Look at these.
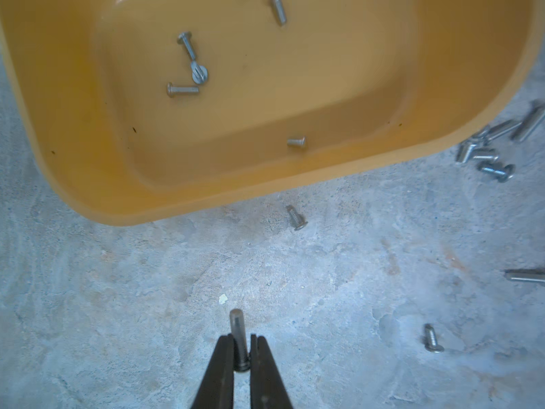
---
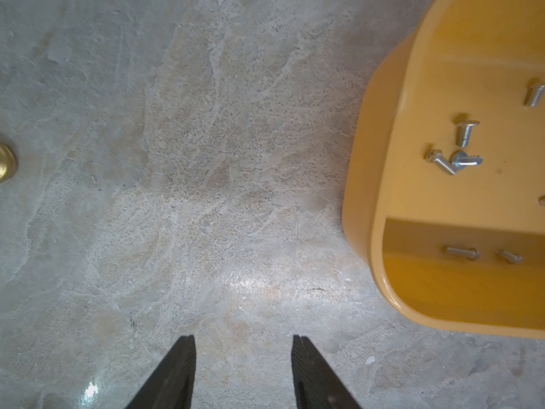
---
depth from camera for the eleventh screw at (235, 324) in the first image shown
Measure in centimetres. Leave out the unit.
8.7

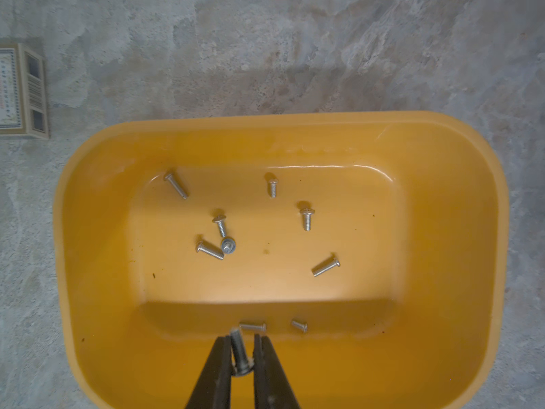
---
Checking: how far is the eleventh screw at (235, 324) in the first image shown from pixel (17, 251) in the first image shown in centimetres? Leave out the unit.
24.2

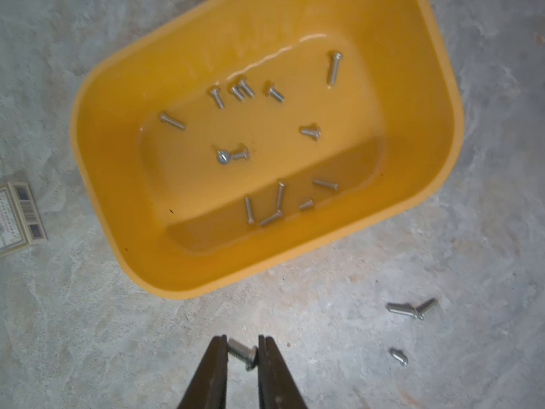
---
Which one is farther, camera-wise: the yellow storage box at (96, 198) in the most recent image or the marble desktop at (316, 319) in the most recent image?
marble desktop

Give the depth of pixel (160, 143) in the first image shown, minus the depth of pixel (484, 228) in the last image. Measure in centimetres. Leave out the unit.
-5.3

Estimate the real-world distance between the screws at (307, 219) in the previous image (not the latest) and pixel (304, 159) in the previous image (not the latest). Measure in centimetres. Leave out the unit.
4.3

